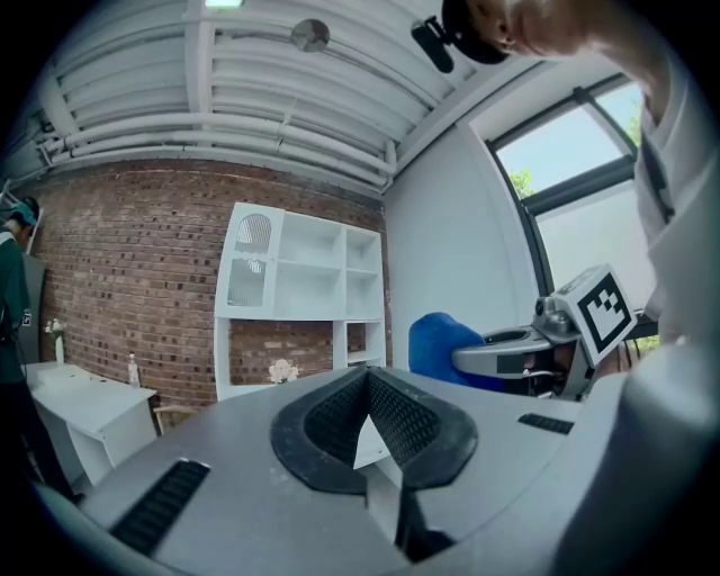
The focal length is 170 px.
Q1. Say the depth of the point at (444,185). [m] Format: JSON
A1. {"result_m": 1.133}

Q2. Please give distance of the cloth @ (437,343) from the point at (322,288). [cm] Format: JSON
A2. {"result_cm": 109.8}

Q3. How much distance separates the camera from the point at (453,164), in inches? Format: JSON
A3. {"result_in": 41.2}

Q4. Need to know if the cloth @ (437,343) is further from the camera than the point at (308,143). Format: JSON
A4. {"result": false}

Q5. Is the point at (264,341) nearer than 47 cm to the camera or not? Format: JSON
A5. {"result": false}

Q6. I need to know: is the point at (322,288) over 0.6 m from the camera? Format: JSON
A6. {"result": true}

